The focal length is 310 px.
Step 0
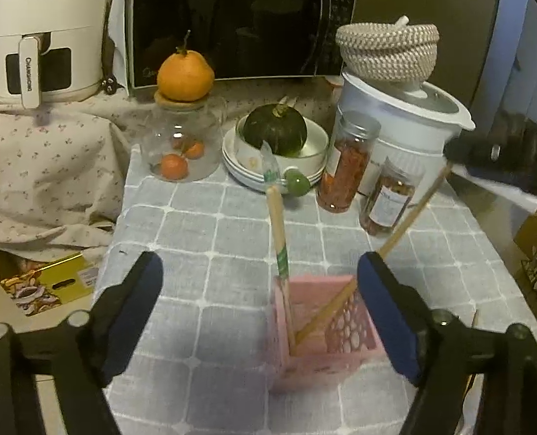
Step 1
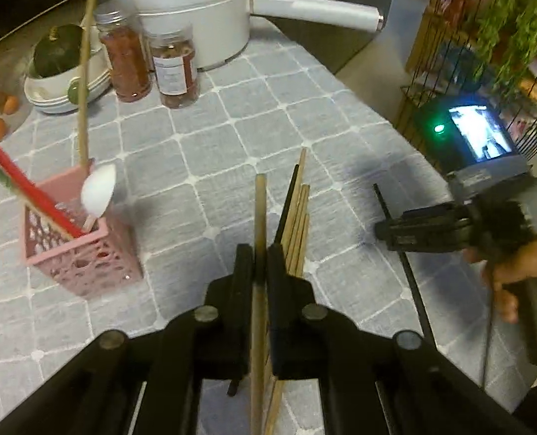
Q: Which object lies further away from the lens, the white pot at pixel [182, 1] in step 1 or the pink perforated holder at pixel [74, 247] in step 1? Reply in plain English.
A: The farther one is the white pot.
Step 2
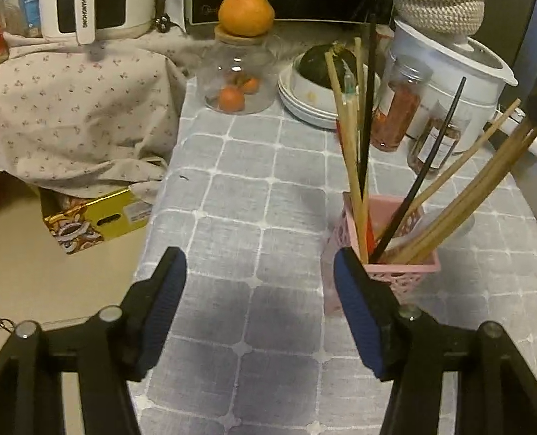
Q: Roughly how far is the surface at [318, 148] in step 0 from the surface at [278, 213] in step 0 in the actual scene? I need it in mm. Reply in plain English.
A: My estimate is 303 mm.
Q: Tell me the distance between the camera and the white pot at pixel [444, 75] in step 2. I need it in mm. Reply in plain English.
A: Maybe 353 mm.
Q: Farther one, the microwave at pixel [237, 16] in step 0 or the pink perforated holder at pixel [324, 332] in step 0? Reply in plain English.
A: The microwave is further away.
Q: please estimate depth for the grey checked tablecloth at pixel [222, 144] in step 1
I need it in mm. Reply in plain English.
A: That's 355 mm.
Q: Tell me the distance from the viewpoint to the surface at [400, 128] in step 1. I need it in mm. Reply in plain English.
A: Roughly 652 mm.
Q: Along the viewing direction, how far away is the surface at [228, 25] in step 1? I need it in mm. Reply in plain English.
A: I'd estimate 373 mm.
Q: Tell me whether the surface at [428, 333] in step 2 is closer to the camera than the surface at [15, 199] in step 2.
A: Yes.
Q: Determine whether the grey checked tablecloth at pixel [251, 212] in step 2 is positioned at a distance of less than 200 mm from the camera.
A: No.
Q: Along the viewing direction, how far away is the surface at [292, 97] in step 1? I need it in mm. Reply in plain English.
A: Approximately 401 mm.
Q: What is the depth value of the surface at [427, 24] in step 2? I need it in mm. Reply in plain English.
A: It's roughly 347 mm from the lens.
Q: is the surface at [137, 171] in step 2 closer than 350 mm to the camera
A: No.
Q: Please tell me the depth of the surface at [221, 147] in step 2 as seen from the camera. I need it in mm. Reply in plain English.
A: Somewhere near 408 mm.
